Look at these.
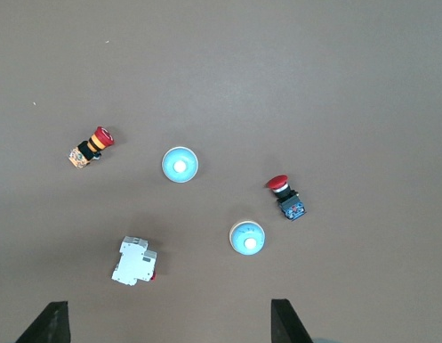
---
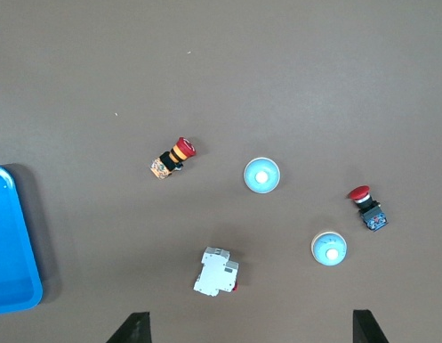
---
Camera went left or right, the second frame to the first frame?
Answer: Right.
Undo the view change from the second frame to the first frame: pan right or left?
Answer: Left.
